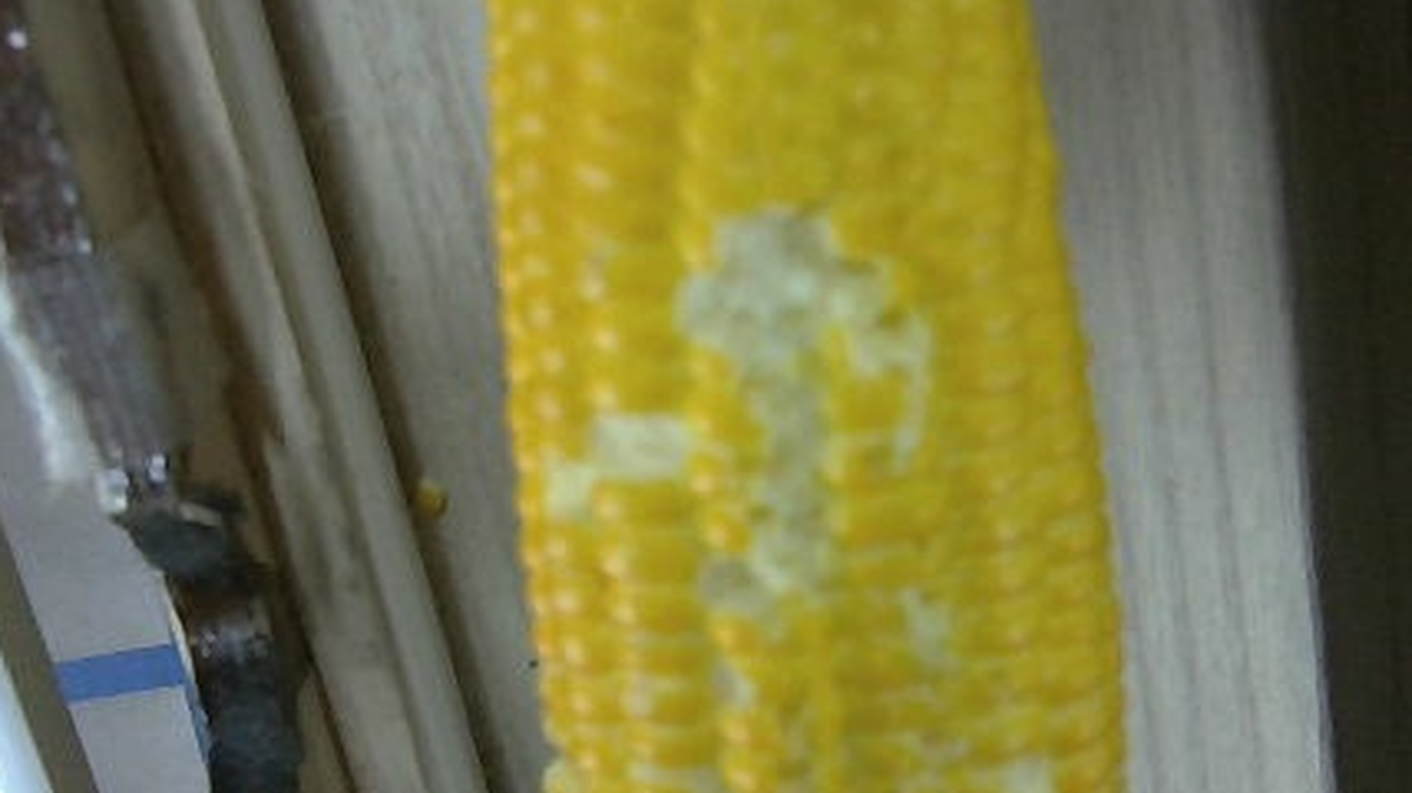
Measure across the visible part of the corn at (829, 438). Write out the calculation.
Physical span ≈ 4.5 cm
Endpoints: (522, 470), (1088, 412)
Apparent span = sqrt((1088 - 522)^2 + (470 - 412)^2) = 569 px
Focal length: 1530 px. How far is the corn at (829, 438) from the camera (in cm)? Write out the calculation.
Distance from the camera = focal length * physical span / apparent span = 1530 * 4.5 / 569 = 12.1 cm
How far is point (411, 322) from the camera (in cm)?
19.9
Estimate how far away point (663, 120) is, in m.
0.11
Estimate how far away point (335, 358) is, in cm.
18.4
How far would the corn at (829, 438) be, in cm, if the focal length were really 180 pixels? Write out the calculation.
Distance from the camera = focal length * physical span / apparent span = 180 * 4.5 / 569 = 1.4 cm
